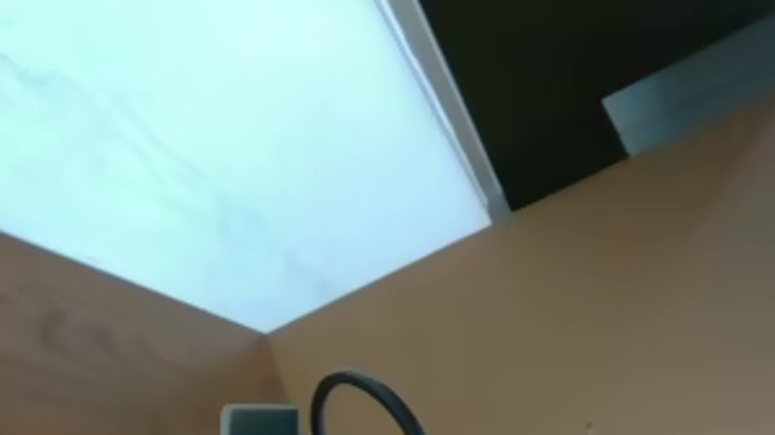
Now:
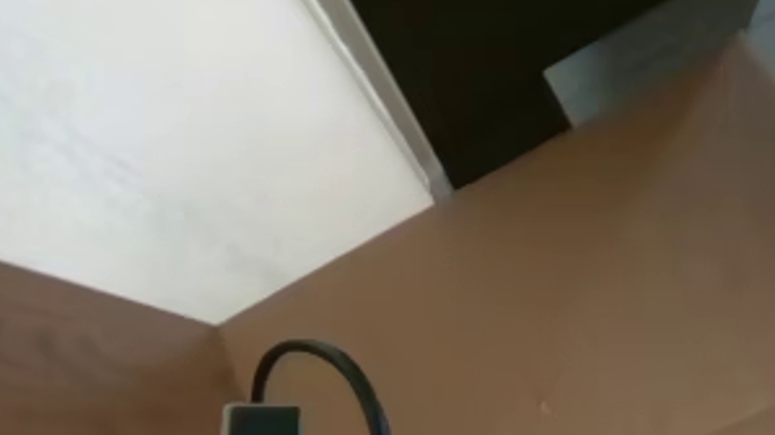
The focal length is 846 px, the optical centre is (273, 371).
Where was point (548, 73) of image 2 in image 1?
[607, 102]
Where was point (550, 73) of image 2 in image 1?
[610, 102]
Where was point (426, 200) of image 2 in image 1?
[483, 220]
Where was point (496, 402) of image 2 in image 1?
[544, 425]
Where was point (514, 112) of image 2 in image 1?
[572, 139]
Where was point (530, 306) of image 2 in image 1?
[583, 331]
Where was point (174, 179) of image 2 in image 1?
[240, 185]
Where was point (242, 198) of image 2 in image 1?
[303, 207]
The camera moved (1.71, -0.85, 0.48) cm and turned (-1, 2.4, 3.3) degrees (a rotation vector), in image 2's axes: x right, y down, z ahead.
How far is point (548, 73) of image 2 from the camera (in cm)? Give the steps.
Same point in image 1: (607, 102)
Lens distortion: small
Corrected for the turn = (607, 102) rotated by (1, -2.4, -3.3) degrees = (552, 72)
Shift in x = 552 - 548 = 4 px, too small to triangulate
Estimated depth: about 102.2 cm
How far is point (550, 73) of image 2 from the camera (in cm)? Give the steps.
Same point in image 1: (610, 102)
Lens distortion: small
Corrected for the turn = (610, 102) rotated by (1, -2.4, -3.3) degrees = (555, 72)
Shift in x = 555 - 550 = 5 px, too small to triangulate
Estimated depth: about 102.8 cm
